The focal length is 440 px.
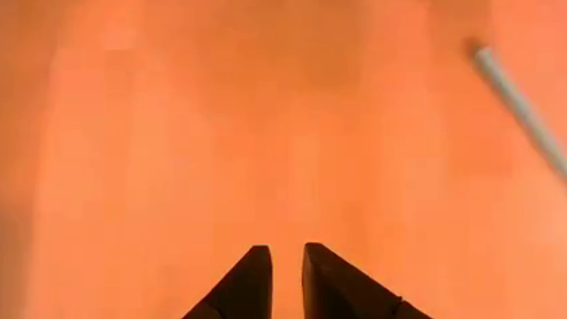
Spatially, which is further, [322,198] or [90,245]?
[322,198]

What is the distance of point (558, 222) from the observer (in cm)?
27.8

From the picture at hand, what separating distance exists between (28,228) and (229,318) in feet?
0.655

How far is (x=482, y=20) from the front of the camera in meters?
0.314

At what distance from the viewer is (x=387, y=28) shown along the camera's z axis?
29.8cm

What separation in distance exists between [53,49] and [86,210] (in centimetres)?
10.2

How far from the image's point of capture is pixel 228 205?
24.3cm

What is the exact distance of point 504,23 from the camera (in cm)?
31.6

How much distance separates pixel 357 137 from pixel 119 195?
0.471 ft

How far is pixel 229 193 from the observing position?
0.245 meters

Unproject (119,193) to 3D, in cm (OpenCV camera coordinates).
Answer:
(-9.1, 1.9, 23.3)

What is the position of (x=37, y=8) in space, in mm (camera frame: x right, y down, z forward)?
(-151, -93, 257)

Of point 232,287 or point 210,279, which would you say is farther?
point 210,279

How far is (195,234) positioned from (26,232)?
0.297 feet

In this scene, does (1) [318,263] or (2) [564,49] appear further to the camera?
(2) [564,49]

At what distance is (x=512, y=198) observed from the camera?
0.277 metres

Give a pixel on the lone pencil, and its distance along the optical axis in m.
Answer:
[559,163], 0.287 m

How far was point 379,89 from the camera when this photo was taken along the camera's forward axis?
28.3 cm
